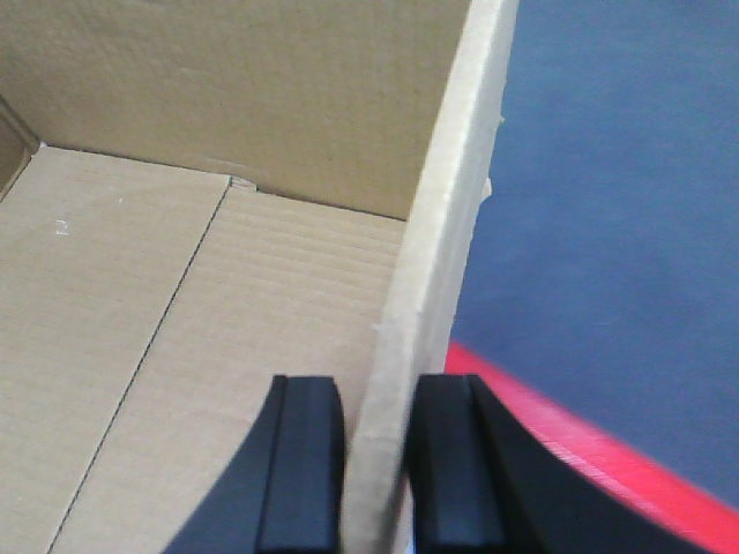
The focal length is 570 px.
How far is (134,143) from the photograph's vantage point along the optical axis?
0.352 metres

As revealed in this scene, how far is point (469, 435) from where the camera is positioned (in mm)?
88

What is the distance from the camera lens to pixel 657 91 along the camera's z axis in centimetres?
63.3

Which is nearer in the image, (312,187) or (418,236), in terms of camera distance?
(418,236)

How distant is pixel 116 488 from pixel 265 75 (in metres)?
0.208

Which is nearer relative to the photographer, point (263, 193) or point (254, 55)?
point (254, 55)

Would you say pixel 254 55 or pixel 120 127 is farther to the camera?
pixel 120 127

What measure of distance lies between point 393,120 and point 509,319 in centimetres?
24.6

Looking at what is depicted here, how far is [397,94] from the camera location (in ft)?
0.834

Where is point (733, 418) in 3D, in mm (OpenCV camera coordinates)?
(269, 118, 425)

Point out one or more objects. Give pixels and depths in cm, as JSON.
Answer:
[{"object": "belt", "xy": [624, 174], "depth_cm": 57.2}]

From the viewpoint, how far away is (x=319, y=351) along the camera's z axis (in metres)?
0.298

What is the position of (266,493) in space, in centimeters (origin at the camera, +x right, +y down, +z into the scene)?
(-1.3, 3.1, 7.5)

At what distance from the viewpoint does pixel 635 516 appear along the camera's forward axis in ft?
0.215

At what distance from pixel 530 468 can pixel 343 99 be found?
22.1cm

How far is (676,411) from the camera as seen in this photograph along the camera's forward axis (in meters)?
0.432

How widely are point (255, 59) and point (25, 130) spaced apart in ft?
0.662

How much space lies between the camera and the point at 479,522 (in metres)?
0.074
